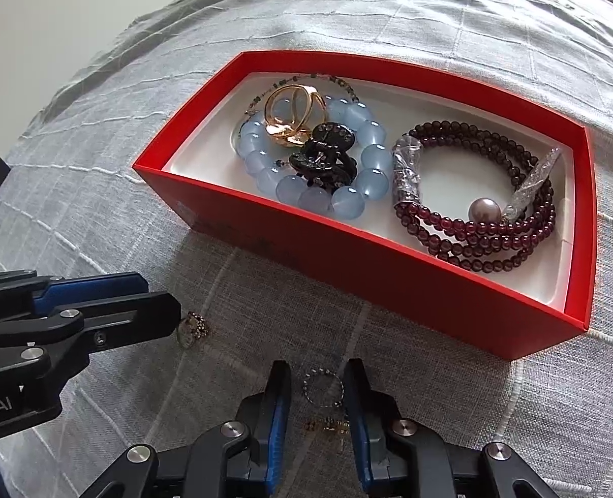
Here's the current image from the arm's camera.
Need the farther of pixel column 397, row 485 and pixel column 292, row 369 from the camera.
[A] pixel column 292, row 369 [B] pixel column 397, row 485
[A] pixel column 292, row 369
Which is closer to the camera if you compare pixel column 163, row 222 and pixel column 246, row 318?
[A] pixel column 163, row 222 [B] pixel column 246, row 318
[B] pixel column 246, row 318
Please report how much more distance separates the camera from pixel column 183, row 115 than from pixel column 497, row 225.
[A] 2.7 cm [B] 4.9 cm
[B] 4.9 cm
